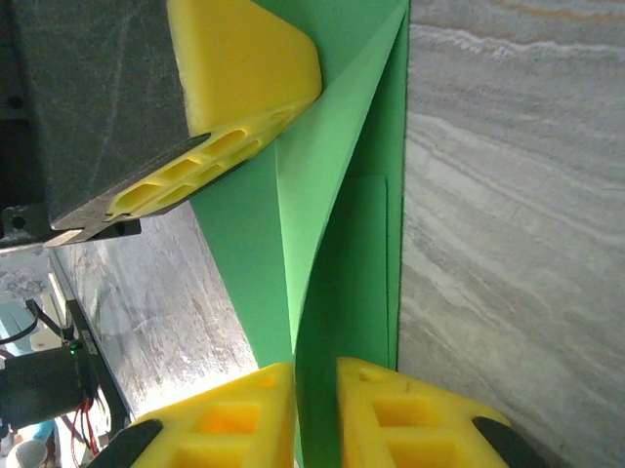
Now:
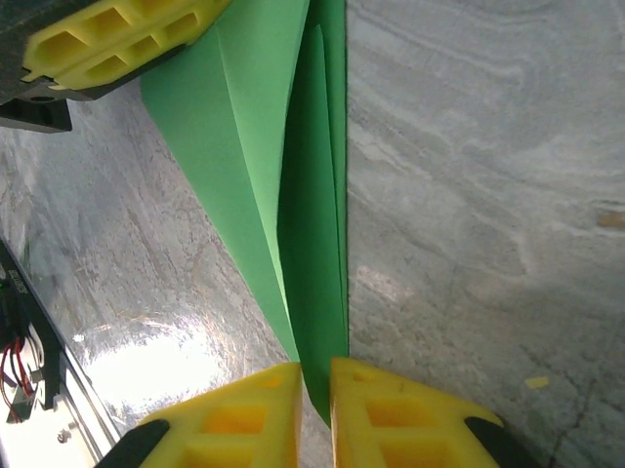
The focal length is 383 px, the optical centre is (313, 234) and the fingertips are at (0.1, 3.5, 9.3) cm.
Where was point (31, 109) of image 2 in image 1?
[109, 228]
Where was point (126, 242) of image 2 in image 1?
[190, 329]
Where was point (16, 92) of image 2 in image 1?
[98, 229]
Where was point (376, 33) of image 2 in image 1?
[453, 175]
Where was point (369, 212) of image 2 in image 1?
[451, 357]
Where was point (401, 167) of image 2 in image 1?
[488, 318]
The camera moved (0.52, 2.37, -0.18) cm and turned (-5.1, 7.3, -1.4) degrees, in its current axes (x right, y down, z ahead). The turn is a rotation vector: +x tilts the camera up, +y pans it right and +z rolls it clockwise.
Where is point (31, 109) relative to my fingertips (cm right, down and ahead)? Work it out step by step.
Same point in image 1: (109, 228)
Lens distortion: small
With the camera's turn undone = (109, 228) rotated by (5.1, -7.3, 1.4) degrees = (40, 186)
Disparity in y = 186 − 109 = 77 px
Pixels from centre = 186 − 234 = -48 px
Depth = (focal length × move down − pixels from centre × move ahead) ÷ disparity = (383 × 2.37 − (-48) × (-0.18)) ÷ 77 = (907.71 − 8.64) ÷ 77 = 899.07 ÷ 77 = 11.7 cm
Right of the camera = (x − centre x) × depth ÷ focal length = (31 − 313) × 11.7 ÷ 383 = -8.6 cm
Down from the camera = (y − centre y) × depth ÷ focal length = (109 − 234) × 11.7 ÷ 383 = -3.8 cm
Offset = (right, down, depth) − fingertips = (-8.6, -3.8, 11.7) − (0.1, 3.5, 9.3) = (-8.7, -7.3, 2.4) cm
Between the fingers? no
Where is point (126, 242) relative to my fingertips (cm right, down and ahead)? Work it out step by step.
Same point in image 1: (190, 329)
Lens distortion: small
With the camera's turn undone = (190, 329) rotated by (5.1, -7.3, 1.4) degrees = (134, 294)
Disparity in y = 294 − 242 = 52 px
Pixels from centre = 294 − 234 = 60 px
Depth = (focal length × move down − pixels from centre × move ahead) ÷ disparity = (383 × 2.37 − 60 × (-0.18)) ÷ 52 = (907.71 − (-10.8)) ÷ 52 = 918.51 ÷ 52 = 17.7 cm
Right of the camera = (x − centre x) × depth ÷ focal length = (126 − 313) × 17.7 ÷ 383 = -8.6 cm
Down from the camera = (y − centre y) × depth ÷ focal length = (242 − 234) × 17.7 ÷ 383 = 0.4 cm
Offset = (right, down, depth) − fingertips = (-8.6, 0.4, 17.7) − (0.1, 3.5, 9.3) = (-8.7, -3.1, 8.4) cm
Between the fingers? no
